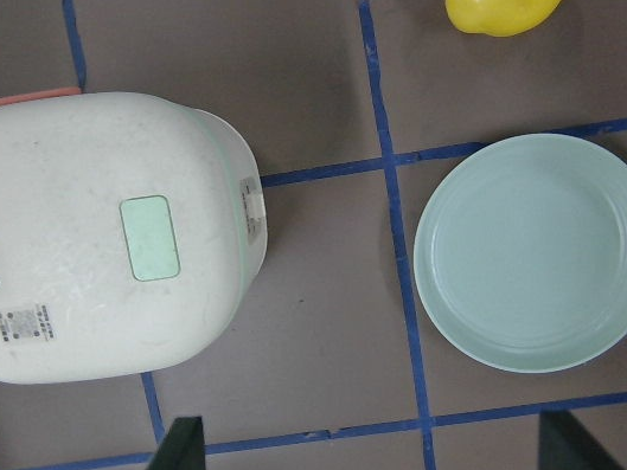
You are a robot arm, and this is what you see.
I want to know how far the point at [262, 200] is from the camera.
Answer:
40.5 centimeters
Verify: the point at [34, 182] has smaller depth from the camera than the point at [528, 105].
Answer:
yep
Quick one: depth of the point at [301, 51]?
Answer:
45.3 centimeters
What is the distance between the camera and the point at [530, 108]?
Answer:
44.7 centimeters
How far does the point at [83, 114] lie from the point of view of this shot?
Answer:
29.4 centimeters
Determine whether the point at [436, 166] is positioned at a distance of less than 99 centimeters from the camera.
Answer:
yep
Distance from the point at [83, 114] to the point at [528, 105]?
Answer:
34.0 centimeters
